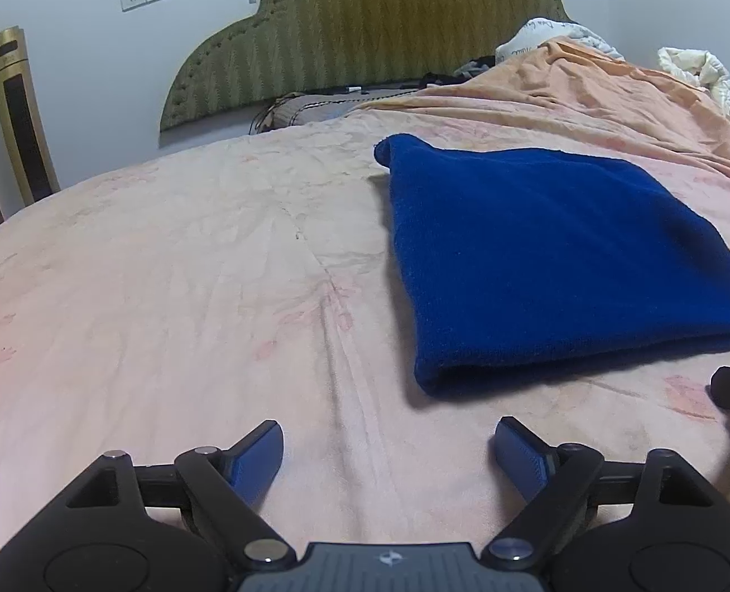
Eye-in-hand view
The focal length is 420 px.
1. distance from camera to the folded blue cloth at (551, 258) in cm? Round it.
20
2. I want to know how far the folded blue cloth at (551, 258) is from the point at (516, 475). I need it in cm. Round it.
12
3. How far is the bed at (144, 291) located from the green headboard at (361, 29) in cm? Round it.
144
